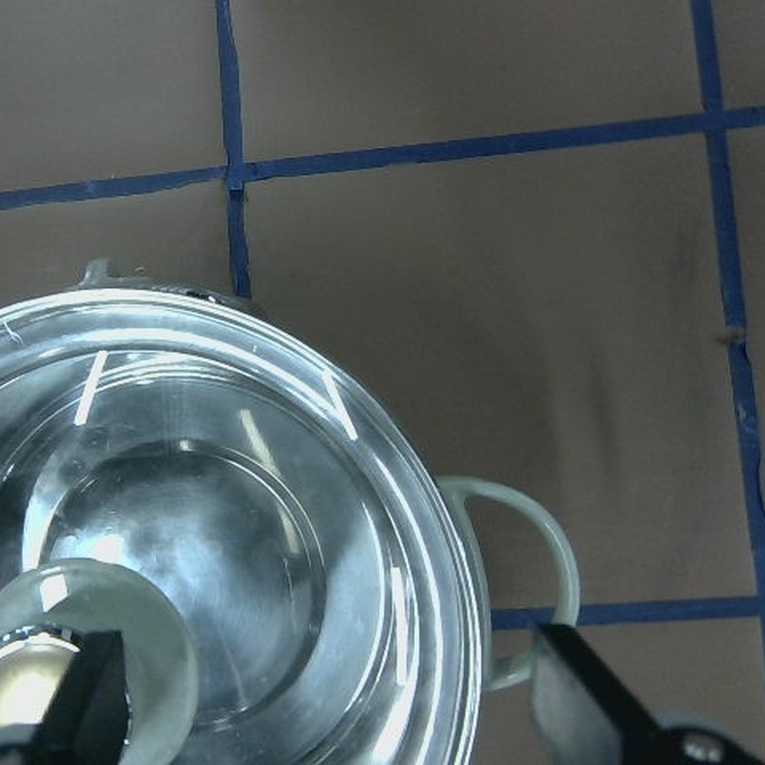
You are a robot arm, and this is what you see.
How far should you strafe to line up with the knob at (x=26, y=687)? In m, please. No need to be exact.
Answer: Laterally, the knob at (x=26, y=687) lies away from the gripper tips by 0.07 m left.
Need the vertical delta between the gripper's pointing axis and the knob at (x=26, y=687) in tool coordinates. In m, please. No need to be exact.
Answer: In the end effector frame, the vertical misalignment between the approach axis and the knob at (x=26, y=687) is 0.02 m down.
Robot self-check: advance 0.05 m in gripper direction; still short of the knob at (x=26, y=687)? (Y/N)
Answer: N
